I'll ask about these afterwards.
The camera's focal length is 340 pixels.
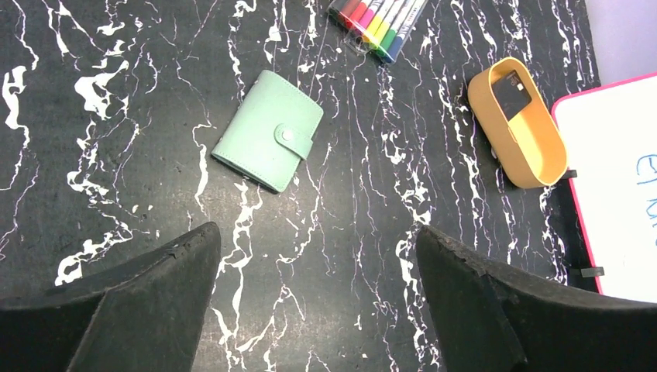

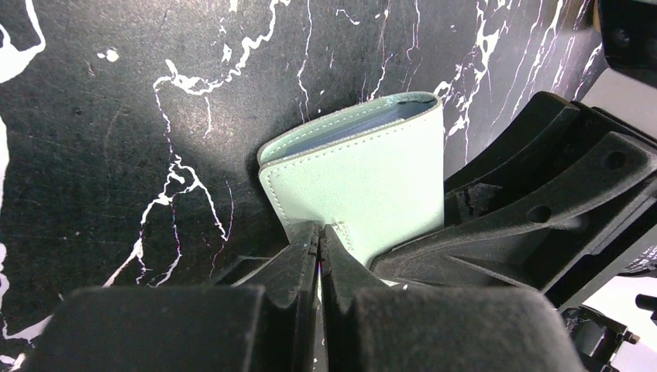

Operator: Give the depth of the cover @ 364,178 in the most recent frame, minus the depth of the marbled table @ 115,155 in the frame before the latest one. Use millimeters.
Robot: -150 millimetres
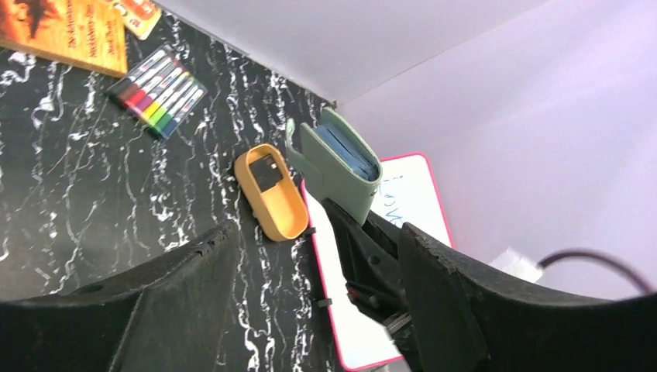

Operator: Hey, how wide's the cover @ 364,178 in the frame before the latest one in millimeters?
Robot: 72 millimetres
